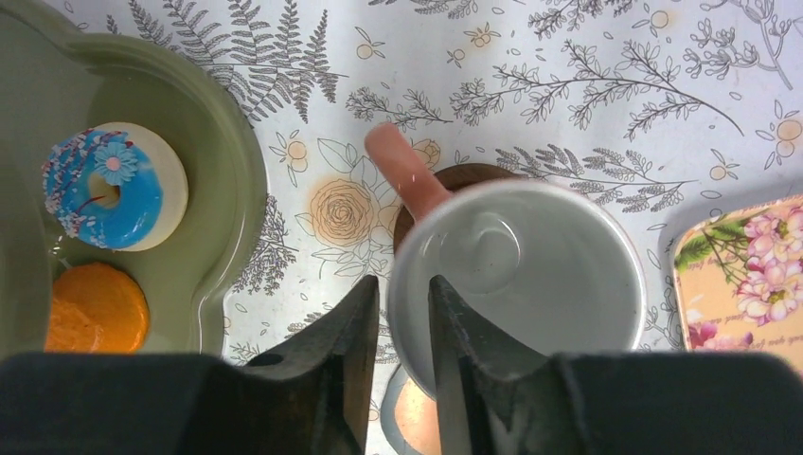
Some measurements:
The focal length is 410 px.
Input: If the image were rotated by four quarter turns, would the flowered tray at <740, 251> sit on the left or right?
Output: right
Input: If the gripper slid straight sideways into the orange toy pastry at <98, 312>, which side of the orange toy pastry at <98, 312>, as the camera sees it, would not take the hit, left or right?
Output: left
